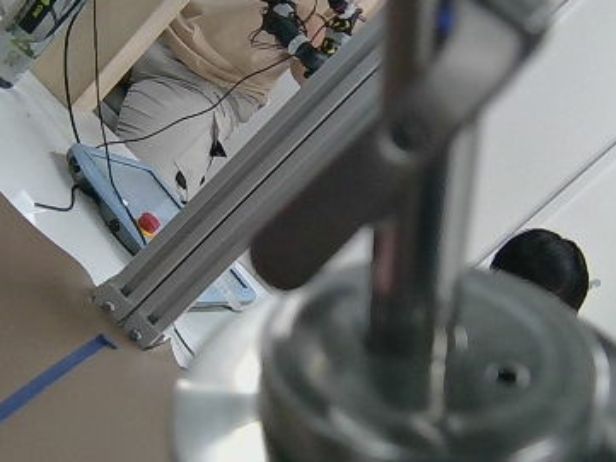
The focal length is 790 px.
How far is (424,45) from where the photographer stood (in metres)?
0.120

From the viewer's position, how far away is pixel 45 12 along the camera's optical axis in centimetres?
112.3

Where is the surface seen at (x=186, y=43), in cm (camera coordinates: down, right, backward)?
(-39.4, -25.5, -167.7)

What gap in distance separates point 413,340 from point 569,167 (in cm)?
253.0

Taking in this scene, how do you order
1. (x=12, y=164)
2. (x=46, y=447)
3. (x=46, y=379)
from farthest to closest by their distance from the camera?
(x=12, y=164) > (x=46, y=379) > (x=46, y=447)

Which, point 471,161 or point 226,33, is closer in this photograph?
point 471,161

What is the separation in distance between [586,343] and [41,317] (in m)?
0.523

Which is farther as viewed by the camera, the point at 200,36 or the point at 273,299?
the point at 200,36

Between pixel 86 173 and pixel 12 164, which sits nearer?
pixel 12 164

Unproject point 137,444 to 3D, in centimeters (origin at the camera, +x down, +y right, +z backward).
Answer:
(15.5, -12.4, -56.7)

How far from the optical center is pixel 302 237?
137mm

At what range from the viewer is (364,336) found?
141 mm

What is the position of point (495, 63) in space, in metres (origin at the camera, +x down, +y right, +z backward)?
(-0.025, 0.028, -0.119)

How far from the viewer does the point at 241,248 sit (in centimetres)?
63.8

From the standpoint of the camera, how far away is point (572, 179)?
2.522 m

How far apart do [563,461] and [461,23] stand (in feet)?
0.228

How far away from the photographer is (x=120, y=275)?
25.83 inches

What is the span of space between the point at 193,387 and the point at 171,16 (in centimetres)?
127.7

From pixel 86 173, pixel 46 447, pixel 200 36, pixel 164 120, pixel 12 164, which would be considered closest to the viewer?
pixel 46 447

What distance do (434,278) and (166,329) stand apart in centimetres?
55.2

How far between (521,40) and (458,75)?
0.010 m

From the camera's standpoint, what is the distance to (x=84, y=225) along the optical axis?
1.027m

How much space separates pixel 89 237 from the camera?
3.321ft
